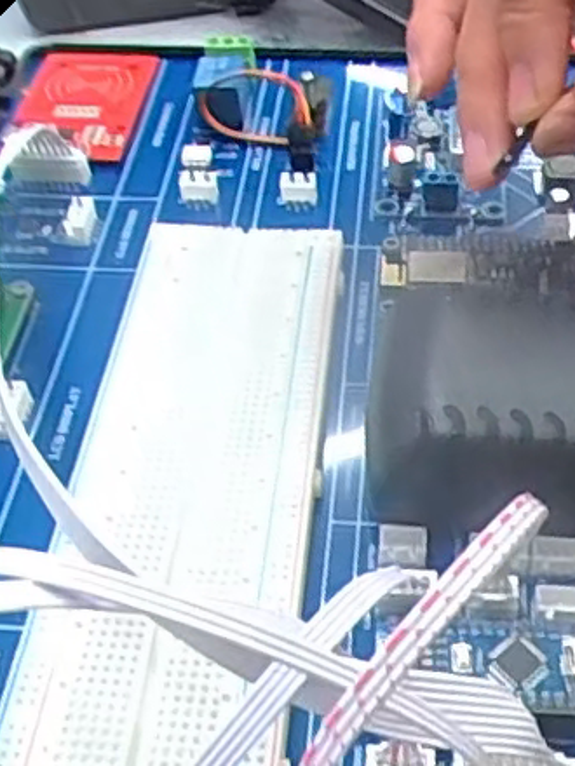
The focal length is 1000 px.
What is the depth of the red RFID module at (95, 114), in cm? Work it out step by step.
Opposite edges: (138, 53), (94, 162)
True size: about 3.9 cm
Size in pixels = sqrt((138 - 94)^2 + (162 - 53)^2) = 118 px
Distance from the camera = focal length * true size / size in pixels = 1000 * 3.9 / 118 = 33.1 cm
